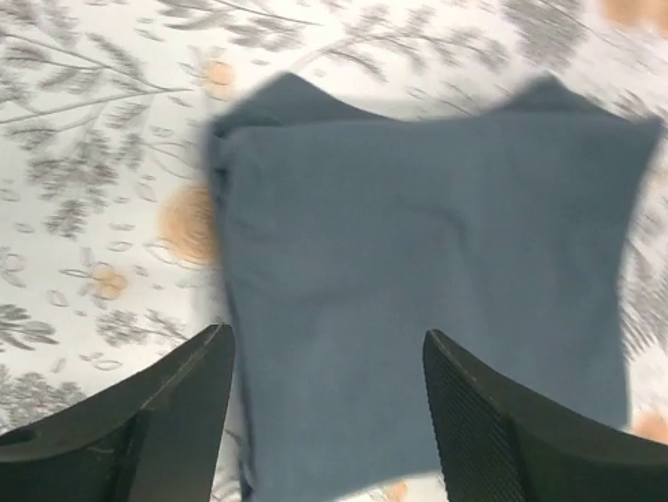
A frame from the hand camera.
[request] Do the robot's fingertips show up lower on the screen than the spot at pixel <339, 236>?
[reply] Yes.
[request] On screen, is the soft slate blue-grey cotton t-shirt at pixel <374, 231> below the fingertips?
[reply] No.
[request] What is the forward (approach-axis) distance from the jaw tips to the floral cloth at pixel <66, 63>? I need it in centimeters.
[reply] 13.4 cm.
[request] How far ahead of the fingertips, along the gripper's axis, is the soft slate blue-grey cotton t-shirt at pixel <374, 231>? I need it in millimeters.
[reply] 112 mm.
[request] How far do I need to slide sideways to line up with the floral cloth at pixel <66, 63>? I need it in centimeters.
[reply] 11.2 cm left.
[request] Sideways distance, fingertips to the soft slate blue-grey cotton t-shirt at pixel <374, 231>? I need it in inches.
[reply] 0.9 in right.
